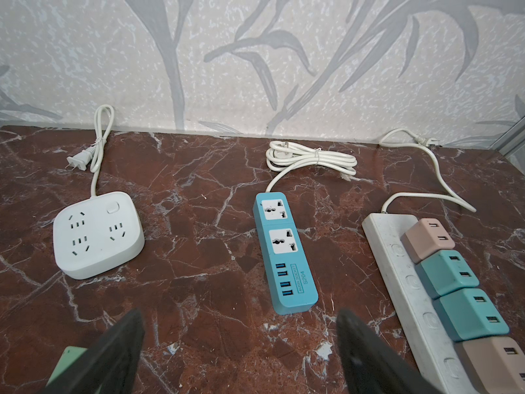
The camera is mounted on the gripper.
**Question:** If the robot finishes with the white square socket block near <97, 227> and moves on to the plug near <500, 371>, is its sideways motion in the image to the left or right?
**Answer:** Right

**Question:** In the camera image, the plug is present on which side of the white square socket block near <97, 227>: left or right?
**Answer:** Right

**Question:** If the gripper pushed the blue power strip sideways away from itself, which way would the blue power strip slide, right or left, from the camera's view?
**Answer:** Right

